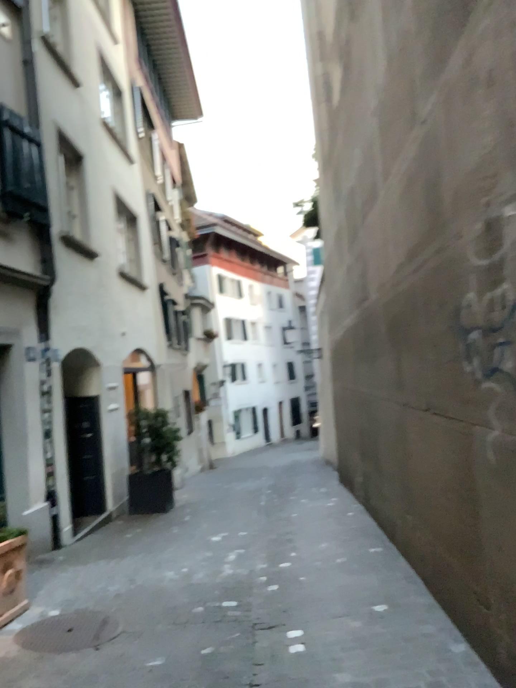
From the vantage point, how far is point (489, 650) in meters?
2.72

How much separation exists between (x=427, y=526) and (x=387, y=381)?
1426 mm

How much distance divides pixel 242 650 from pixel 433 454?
1.61 metres

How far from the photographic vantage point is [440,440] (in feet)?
11.0

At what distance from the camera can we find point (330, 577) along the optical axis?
4473 mm

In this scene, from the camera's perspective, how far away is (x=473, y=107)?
2.42m

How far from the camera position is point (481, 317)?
2.48 metres

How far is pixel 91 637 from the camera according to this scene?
3688 millimetres

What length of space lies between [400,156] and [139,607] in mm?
3687

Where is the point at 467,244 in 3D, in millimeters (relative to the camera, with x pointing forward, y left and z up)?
(2580, -942, 411)

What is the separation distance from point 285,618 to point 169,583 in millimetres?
1338

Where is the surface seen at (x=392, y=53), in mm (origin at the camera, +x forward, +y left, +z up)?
(3947, -927, 1934)

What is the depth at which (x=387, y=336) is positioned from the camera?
15.8ft

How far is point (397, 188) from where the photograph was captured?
406 cm

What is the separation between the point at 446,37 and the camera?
2.73m

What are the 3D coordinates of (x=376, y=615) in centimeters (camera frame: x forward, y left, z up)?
(362, -75, -175)
